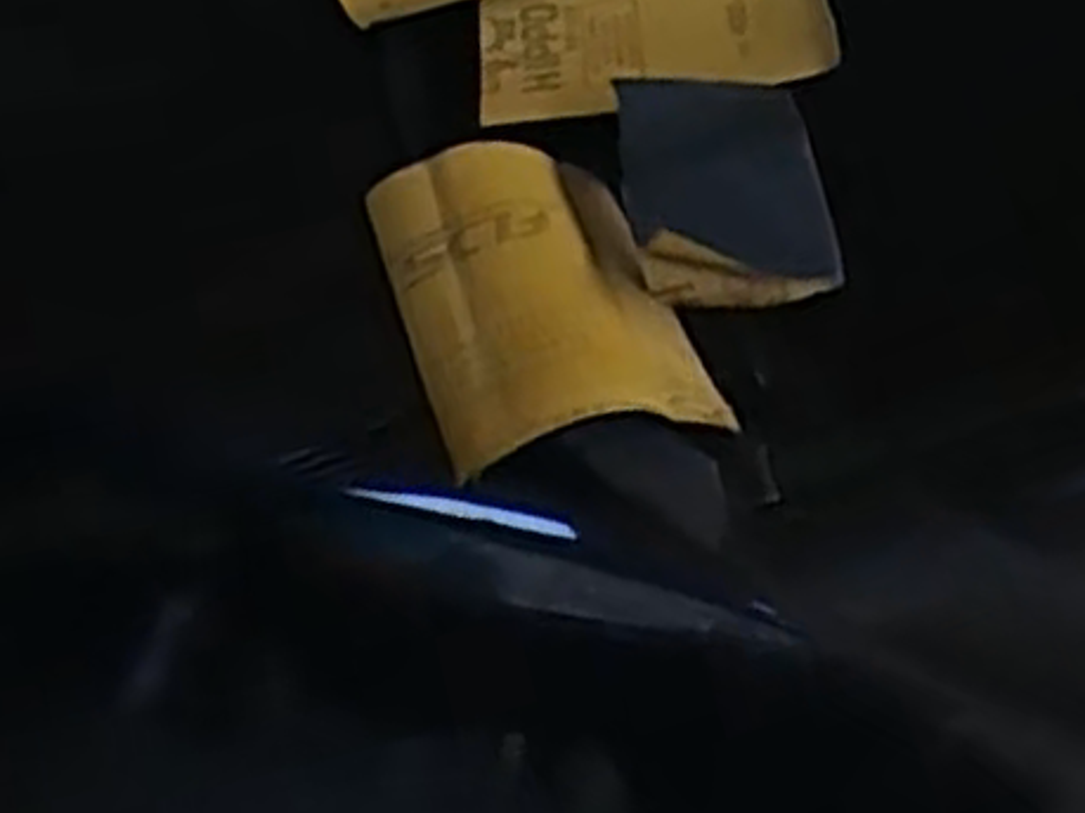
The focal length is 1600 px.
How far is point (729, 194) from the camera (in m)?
0.580
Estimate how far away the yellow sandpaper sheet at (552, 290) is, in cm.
57.4
